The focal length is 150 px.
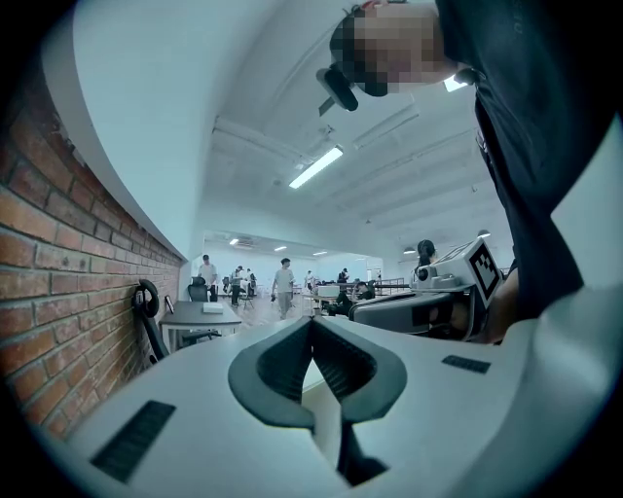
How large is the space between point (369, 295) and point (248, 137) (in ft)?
11.288

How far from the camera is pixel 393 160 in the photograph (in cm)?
255.9

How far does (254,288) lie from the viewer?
5086mm

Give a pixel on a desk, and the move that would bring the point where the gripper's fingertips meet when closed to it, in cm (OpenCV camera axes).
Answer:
(201, 317), offset (-116.8, 70.5, 115.7)

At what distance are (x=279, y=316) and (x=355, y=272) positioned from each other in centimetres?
287.6

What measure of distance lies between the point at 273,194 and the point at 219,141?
5.865ft

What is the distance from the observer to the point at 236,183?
282.9 cm

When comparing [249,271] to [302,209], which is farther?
[249,271]

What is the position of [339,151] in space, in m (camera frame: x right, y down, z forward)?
(0.392, -1.302, 1.799)

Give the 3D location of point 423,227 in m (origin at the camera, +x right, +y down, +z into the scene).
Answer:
(4.263, -0.720, 4.747)

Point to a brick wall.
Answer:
[58, 321]

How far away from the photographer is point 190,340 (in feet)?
2.853

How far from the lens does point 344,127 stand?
1.397 meters

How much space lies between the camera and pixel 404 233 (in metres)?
5.275

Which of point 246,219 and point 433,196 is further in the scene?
point 433,196

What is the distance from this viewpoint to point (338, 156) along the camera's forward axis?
6.163ft

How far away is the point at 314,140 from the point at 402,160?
1832mm

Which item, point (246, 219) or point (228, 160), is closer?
point (228, 160)

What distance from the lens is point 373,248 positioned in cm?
518.8
